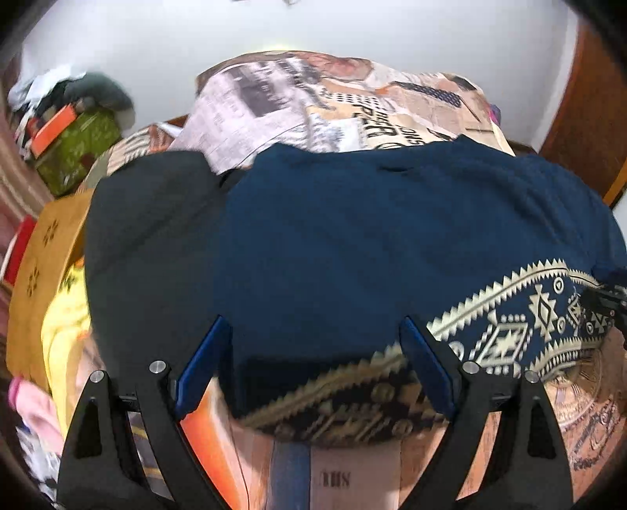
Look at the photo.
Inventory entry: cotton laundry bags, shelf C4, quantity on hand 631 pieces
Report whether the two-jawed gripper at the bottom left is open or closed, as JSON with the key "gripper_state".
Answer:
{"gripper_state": "open"}
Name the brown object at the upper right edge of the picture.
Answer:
a brown wooden panel, possibly a door
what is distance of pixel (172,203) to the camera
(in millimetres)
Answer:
approximately 209 mm
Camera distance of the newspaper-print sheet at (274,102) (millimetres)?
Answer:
approximately 336 mm
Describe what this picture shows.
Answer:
Two black grippers with blue pads reach toward dark clothing, including a navy piece with a patterned band, lying on newspaper-print fabric in a cluttered room.
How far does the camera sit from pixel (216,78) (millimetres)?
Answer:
approximately 336 mm
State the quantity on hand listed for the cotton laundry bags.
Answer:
The quantity on hand is 631 pieces.
